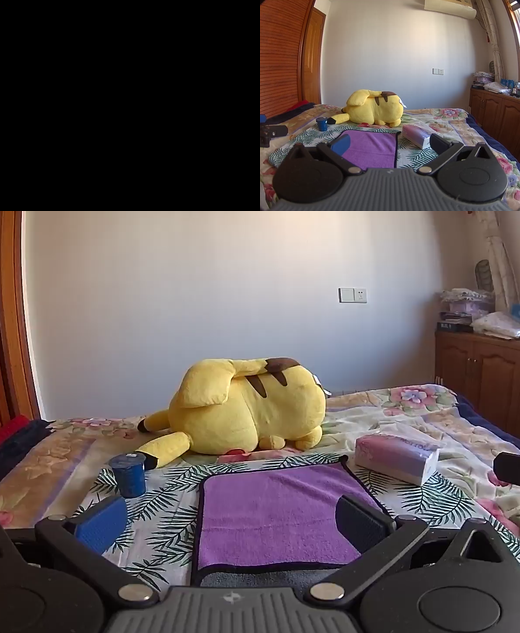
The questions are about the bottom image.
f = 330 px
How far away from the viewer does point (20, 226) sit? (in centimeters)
126 centimeters
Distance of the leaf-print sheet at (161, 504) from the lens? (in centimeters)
52 centimeters
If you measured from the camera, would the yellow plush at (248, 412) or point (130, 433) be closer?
The yellow plush at (248, 412)
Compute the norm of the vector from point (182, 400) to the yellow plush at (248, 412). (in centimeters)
15 centimeters
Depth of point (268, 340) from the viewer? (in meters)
1.72 meters
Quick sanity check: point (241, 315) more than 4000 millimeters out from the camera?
No
